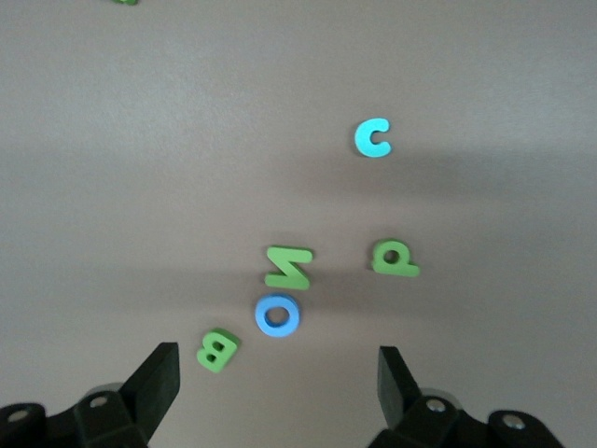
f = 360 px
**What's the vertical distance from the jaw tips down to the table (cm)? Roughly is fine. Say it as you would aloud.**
Eleven centimetres

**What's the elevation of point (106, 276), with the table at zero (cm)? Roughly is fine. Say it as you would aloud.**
Zero centimetres

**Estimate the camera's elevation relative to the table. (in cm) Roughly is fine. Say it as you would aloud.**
Twenty-five centimetres

